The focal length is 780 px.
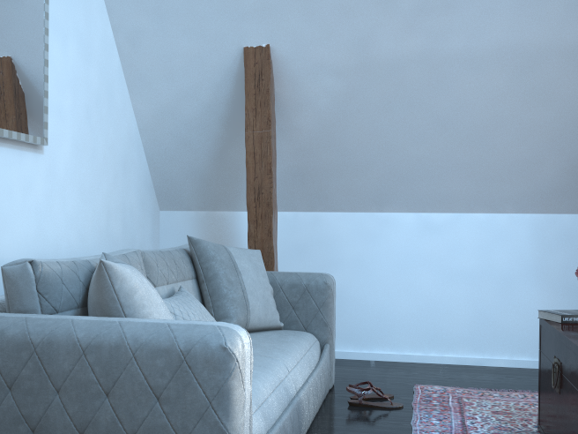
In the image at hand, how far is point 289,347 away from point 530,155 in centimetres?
205

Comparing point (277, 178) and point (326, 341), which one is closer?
point (326, 341)

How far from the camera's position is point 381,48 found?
4.31 metres

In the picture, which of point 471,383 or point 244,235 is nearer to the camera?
point 471,383

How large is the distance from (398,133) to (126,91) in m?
1.64

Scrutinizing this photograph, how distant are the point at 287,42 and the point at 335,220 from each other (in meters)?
1.28

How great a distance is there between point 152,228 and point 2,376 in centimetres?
316

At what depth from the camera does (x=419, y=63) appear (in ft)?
14.2

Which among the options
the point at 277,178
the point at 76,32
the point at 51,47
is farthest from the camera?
the point at 277,178

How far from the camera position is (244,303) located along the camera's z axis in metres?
3.74

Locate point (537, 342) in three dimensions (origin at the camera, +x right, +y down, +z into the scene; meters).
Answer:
(1.53, 0.77, 4.90)

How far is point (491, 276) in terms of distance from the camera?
4.94 metres

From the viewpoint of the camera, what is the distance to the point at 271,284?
4.13 metres

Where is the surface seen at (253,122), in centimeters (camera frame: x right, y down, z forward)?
(-20, -54, 446)

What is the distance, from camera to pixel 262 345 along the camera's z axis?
3.43 meters

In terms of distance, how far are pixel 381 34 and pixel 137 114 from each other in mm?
1574

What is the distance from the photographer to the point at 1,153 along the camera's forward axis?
128 inches

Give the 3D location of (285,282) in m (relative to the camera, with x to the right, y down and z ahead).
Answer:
(-0.02, 0.35, 4.11)

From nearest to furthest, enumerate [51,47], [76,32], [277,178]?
[51,47], [76,32], [277,178]

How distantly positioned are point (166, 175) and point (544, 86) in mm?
2346

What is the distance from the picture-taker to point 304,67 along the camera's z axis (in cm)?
444

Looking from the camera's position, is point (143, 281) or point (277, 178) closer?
point (143, 281)

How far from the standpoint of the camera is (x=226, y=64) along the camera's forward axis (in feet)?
14.7
